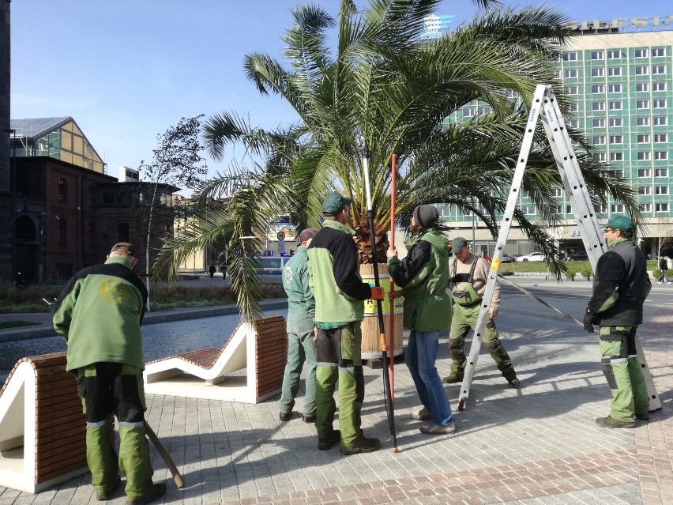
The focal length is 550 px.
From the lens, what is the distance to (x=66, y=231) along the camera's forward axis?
39.4 m

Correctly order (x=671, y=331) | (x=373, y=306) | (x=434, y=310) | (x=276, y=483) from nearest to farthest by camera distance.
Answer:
(x=276, y=483) < (x=434, y=310) < (x=373, y=306) < (x=671, y=331)

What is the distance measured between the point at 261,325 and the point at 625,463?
371 centimetres

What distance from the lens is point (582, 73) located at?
229 feet

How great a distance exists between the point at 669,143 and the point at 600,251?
75.2 metres

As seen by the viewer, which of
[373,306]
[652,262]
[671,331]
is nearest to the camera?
[373,306]

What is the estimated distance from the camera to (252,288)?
6480 mm

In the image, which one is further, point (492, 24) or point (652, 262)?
point (652, 262)

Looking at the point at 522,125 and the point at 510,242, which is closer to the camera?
the point at 522,125

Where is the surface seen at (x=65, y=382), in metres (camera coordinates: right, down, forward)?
(-1.95, 0.93, 3.98)

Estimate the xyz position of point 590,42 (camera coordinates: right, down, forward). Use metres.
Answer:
(32.09, -26.55, 69.75)

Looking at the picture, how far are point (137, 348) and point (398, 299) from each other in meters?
4.63

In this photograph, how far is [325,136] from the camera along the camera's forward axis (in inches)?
346

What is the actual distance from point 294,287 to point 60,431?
247 centimetres

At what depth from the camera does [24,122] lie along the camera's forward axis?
166 ft

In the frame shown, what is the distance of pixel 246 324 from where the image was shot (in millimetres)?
6102

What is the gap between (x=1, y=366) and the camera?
8781mm

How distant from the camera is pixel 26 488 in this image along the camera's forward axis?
3.81 m

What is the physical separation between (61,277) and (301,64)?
34.3m

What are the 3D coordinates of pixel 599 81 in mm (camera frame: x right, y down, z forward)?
(33229, -21522, 69625)

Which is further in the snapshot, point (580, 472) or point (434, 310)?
point (434, 310)

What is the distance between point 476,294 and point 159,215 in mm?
16468

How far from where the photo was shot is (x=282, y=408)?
5.41 meters
